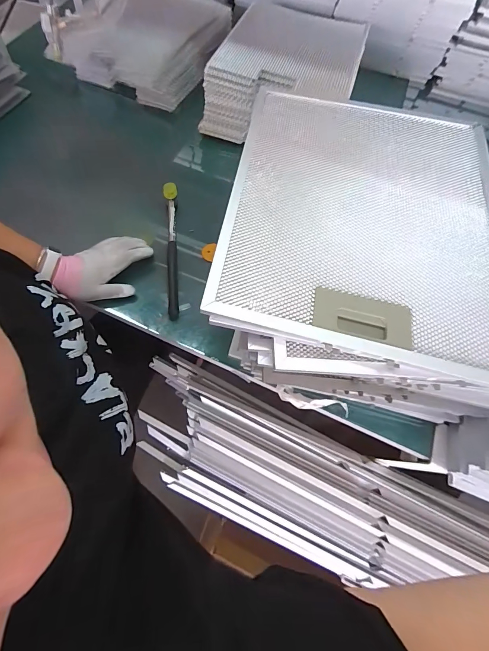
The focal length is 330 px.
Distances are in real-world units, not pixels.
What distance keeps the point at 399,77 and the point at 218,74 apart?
549 millimetres

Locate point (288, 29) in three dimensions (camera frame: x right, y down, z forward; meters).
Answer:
(0.102, -0.696, 0.701)

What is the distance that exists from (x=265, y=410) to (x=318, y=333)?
0.386 metres

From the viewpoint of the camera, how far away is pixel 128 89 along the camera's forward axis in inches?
27.29

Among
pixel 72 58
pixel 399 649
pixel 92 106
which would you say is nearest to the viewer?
pixel 399 649

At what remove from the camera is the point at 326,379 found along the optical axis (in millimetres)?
423

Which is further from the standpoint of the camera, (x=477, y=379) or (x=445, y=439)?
(x=445, y=439)

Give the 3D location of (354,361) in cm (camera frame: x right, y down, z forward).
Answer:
(9.3, 2.8, 31.6)

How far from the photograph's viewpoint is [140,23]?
2.052 feet

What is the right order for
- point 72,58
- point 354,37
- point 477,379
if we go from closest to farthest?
1. point 477,379
2. point 72,58
3. point 354,37

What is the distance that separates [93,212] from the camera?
93.9 centimetres

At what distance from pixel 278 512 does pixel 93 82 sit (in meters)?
1.004

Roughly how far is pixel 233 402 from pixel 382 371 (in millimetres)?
374

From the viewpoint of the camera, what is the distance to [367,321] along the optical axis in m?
0.315

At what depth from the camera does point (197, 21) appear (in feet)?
2.160

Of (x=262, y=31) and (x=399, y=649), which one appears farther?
(x=262, y=31)

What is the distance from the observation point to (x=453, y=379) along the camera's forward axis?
323mm

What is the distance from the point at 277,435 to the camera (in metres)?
0.642

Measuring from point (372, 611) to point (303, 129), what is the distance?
48.3 centimetres

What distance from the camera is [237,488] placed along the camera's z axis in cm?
62.1

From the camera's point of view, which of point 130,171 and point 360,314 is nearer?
point 360,314

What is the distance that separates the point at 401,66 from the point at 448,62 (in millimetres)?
100

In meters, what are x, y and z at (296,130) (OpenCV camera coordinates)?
(0.067, -0.261, 0.418)
